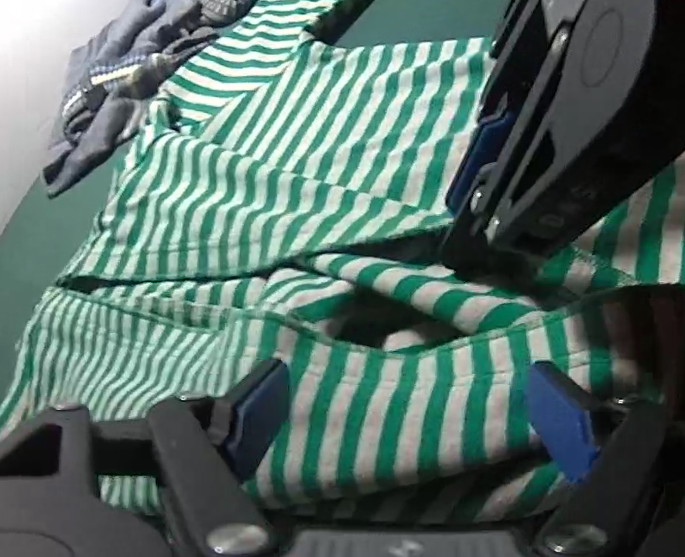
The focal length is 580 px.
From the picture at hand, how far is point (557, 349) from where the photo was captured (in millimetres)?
168

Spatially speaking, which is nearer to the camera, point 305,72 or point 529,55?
point 529,55

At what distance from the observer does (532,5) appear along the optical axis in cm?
14.4

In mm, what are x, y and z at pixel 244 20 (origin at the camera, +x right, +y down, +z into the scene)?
(-105, -259, 538)

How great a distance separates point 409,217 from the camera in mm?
258

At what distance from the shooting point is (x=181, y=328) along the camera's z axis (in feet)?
0.99

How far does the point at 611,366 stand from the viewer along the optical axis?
15.2cm

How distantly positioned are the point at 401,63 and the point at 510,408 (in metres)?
0.26

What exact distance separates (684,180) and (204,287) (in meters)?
0.24

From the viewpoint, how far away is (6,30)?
22.96 inches

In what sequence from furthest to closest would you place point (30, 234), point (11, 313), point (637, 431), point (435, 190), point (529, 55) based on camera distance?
point (30, 234)
point (11, 313)
point (435, 190)
point (529, 55)
point (637, 431)

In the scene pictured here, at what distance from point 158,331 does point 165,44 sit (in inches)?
16.05

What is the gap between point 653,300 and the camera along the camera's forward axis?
149 mm

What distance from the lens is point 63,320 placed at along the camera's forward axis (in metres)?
0.36

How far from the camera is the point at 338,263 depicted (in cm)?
25.5

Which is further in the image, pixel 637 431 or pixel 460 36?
pixel 460 36

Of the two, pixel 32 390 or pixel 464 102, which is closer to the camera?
pixel 464 102

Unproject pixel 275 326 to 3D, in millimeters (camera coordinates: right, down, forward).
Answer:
(-26, 19, 220)

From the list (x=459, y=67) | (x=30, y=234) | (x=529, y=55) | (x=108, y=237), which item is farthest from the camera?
(x=30, y=234)

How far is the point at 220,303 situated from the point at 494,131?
182 mm

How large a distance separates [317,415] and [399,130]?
0.18 metres

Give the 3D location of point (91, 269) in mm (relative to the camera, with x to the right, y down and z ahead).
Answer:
(-175, -4, 373)

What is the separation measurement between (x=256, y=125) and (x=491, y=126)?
0.27 metres
